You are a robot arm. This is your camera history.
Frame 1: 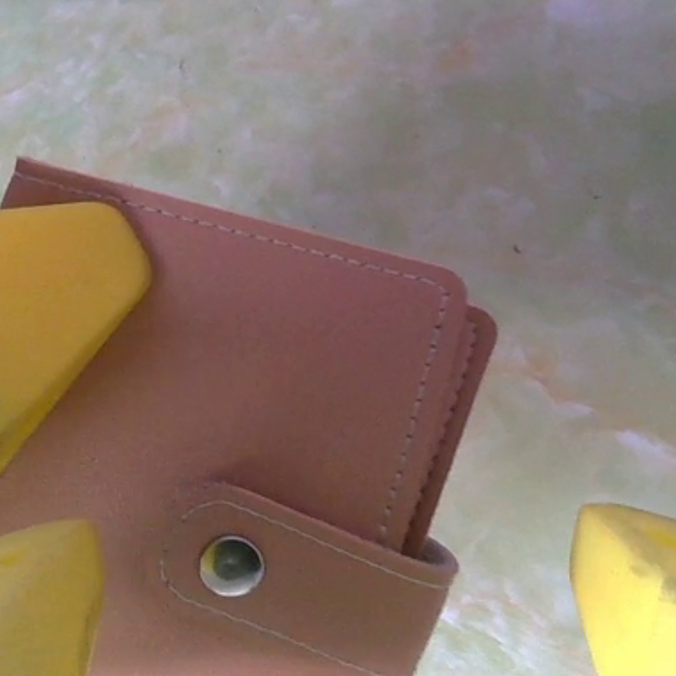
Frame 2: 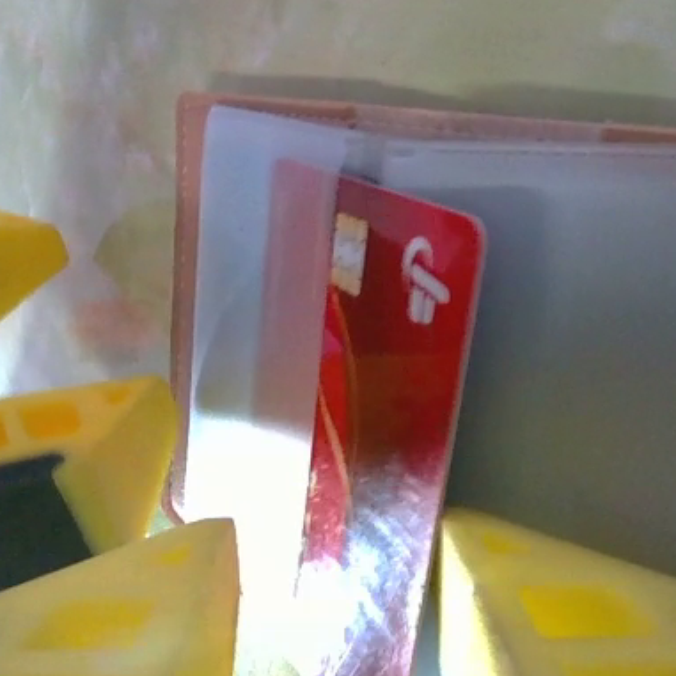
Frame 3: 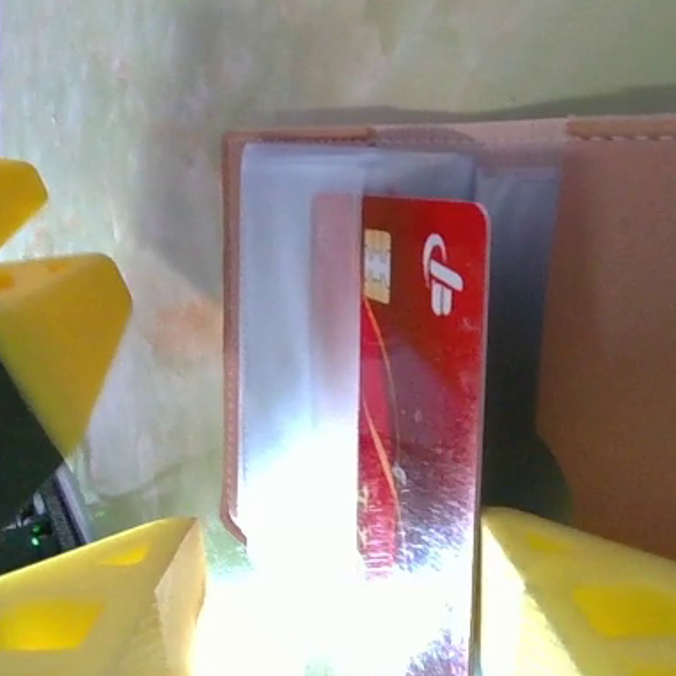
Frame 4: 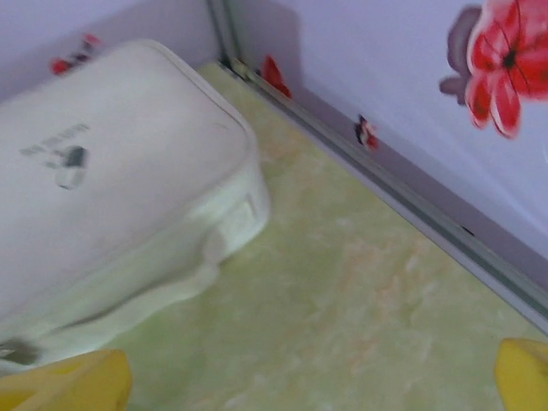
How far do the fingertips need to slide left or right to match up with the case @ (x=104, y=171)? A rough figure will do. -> left by 6 inches
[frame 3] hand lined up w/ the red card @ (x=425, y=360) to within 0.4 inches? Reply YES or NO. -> NO
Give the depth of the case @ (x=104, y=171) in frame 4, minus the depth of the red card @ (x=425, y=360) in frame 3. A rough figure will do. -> 7 inches
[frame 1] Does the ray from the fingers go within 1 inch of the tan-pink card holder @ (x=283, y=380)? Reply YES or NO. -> YES
